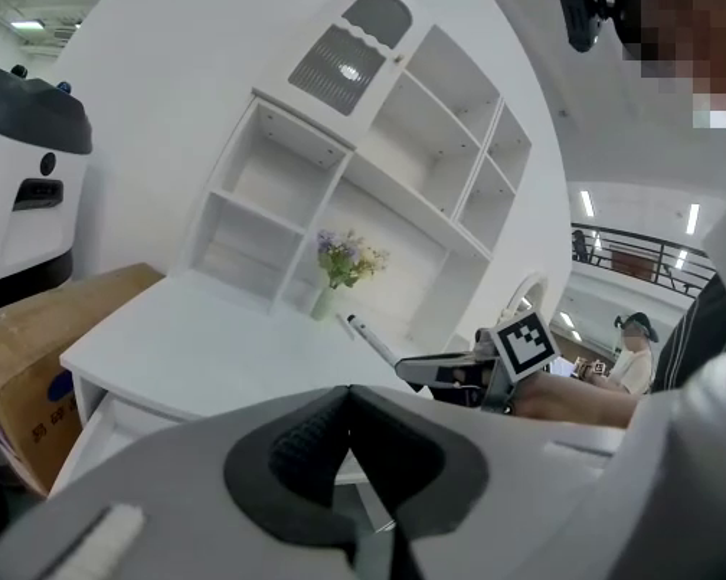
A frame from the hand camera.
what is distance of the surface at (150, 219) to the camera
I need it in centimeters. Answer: 54.3 cm
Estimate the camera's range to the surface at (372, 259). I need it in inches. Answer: 27.8 in
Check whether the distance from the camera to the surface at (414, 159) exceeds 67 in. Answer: no
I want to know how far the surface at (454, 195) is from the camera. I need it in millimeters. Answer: 721 mm
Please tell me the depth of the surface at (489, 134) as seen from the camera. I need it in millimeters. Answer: 669 mm
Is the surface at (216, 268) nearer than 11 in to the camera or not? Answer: no
